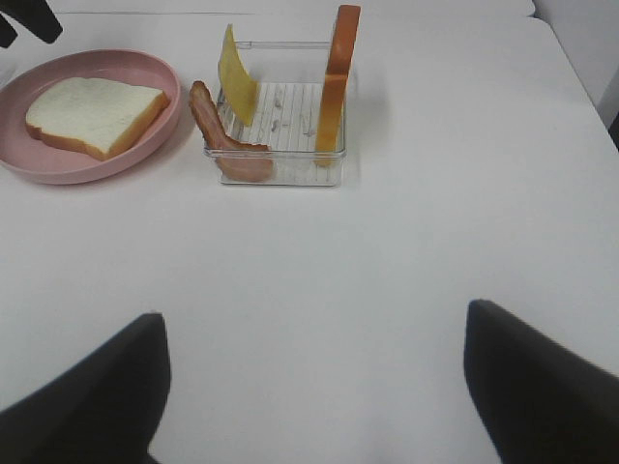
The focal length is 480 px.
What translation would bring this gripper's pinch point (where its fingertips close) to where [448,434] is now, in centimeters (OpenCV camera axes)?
(9.4, 11.7, 20.9)

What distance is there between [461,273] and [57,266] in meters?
0.346

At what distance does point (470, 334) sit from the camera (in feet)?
0.380

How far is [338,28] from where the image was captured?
0.427 m

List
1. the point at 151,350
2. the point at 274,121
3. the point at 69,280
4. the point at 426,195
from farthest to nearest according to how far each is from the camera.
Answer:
the point at 274,121, the point at 426,195, the point at 69,280, the point at 151,350

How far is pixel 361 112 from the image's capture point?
547 millimetres

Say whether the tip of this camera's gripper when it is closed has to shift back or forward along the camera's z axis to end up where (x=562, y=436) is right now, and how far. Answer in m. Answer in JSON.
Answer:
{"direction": "back", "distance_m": 0.041}

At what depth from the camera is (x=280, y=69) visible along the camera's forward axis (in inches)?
22.68

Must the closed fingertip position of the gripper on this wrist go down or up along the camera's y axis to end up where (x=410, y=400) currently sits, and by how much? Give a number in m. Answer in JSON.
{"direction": "down", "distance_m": 0.101}

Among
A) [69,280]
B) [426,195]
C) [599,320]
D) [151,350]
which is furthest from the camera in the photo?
[426,195]

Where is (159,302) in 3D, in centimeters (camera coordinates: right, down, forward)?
(-12.3, 7.2, 39.7)

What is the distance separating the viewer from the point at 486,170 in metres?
0.485

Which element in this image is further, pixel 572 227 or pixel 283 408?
pixel 572 227

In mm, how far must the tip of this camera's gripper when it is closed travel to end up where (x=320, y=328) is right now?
266

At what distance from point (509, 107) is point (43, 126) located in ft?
1.632

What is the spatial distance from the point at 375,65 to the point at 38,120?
0.385 metres

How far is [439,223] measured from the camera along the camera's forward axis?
0.444 metres

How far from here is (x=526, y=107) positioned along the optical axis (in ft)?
1.788

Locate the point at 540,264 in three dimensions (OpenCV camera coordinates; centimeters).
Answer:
(19.6, 4.3, 41.5)

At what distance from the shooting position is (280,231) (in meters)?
0.442

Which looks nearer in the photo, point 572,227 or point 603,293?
point 603,293

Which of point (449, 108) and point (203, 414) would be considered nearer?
point (203, 414)

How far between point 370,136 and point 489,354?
0.432m

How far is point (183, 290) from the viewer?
40.4cm

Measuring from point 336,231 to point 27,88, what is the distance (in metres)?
0.396

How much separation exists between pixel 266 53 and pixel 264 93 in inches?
1.76

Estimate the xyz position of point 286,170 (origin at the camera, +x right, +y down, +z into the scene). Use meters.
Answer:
(-0.022, -0.042, 0.461)
